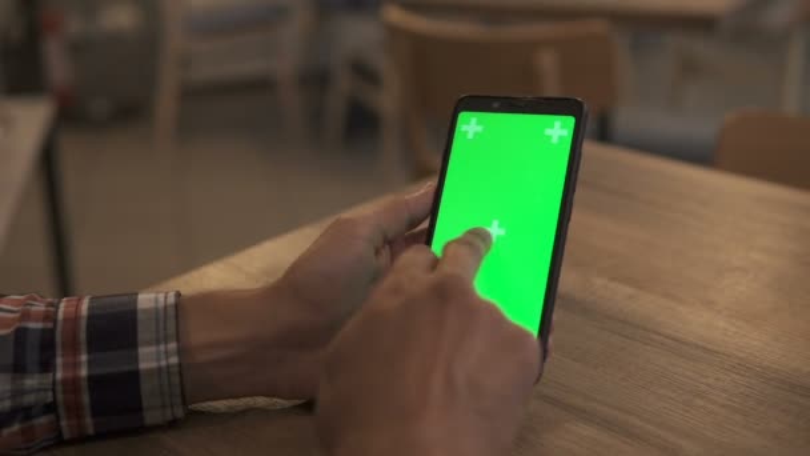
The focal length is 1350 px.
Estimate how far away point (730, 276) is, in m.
0.89
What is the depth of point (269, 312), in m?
0.78
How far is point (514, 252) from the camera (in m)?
0.77
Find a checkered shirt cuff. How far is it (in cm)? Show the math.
Position in the image: (117, 363)
Endpoints: (95, 434), (140, 294)
Apparent size = √((140 - 95)² + (434 - 294)²) = 147 px
Real size ≈ 8.3 cm
Distance from the camera = focal length × real size / apparent size = 1350 × 8.3 / 147 = 76.2 cm
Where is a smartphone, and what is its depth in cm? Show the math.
Position in the image: (513, 195)
Endpoints: (510, 99), (516, 323)
Apparent size = √((516 - 510)² + (323 - 99)²) = 224 px
Real size ≈ 13.0 cm
Distance from the camera = focal length × real size / apparent size = 1350 × 13.0 / 224 = 78.3 cm
